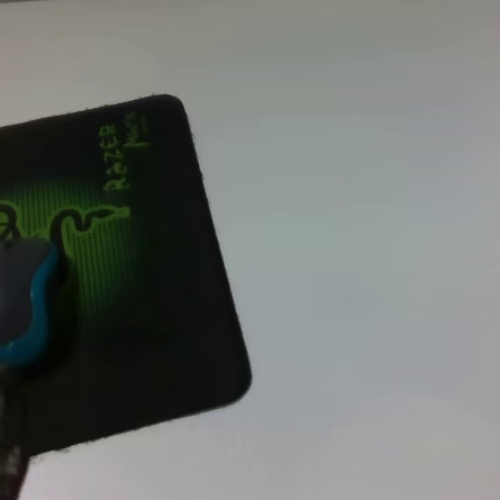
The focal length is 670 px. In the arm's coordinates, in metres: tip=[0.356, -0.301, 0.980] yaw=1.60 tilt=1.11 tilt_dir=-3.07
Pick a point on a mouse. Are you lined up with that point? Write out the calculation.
Mouse: at (5, 285)
Spot straight below the gripper: below the picture
Error right in the picture ≈ -0.171 m
Error up in the picture ≈ 0.183 m
Picture right, in the arm's axes = (cos(yaw), sin(yaw)) = (cos(1.60), sin(1.60)) = (-0.029, 1.000)
Picture up, in the arm's axes = (-sin(yaw), cos(yaw)) = (-1.000, -0.029)
Move = error right × picture right + error up × picture up = -0.171 × (-0.029, 1.000) + 0.183 × (-1.000, -0.029) = (-0.178, -0.176) m
New position = tip + move = (0.356, -0.301) + (-0.178, -0.176) = (0.178, -0.477) m
Distance to move = √((-0.178)² + (-0.176)²) = 0.250 m
Lined up (within 0.02 m)? 0.250 ≥ 0.02, so no
